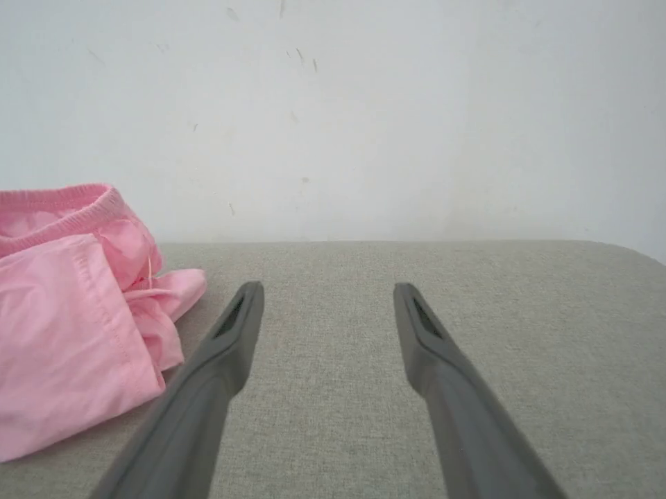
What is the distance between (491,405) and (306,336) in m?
0.211

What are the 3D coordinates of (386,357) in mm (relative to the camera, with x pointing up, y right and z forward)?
(-78, 38, 246)

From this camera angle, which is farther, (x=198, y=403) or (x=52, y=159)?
(x=52, y=159)

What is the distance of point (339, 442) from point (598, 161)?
20.63 inches

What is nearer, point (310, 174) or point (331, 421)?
point (331, 421)

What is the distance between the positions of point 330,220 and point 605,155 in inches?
16.01

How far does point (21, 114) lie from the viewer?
19.57 inches

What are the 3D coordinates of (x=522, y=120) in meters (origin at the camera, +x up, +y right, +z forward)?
(0.173, 0.255, 0.458)

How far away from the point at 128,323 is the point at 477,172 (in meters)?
0.472

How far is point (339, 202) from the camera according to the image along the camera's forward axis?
541mm

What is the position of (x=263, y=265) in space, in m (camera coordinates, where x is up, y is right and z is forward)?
(-0.018, -0.075, 0.369)

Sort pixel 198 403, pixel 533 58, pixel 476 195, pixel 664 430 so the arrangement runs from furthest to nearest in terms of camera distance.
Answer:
pixel 476 195 → pixel 533 58 → pixel 664 430 → pixel 198 403

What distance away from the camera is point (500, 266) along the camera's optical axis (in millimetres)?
365

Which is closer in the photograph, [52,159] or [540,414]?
[540,414]

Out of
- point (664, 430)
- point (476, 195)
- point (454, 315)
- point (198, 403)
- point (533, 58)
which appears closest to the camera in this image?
point (198, 403)

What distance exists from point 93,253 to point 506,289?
342 millimetres

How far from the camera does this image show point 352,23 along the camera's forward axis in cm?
41.2

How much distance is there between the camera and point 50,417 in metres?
0.187

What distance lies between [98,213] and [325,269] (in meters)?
0.205

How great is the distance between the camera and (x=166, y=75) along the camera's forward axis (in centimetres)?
45.7

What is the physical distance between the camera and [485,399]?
0.066 meters

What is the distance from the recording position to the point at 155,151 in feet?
1.691

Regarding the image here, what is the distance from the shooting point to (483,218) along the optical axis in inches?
21.20
